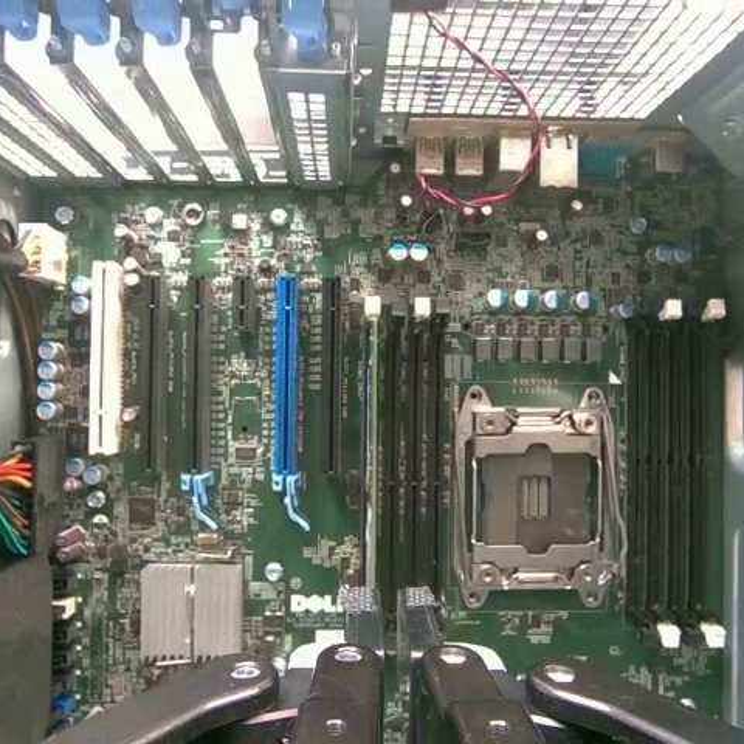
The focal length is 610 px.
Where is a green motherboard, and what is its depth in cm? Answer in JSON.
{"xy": [427, 309], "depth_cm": 26.9}
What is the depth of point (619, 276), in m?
0.291
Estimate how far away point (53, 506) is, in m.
0.274
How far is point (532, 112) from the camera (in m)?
0.245
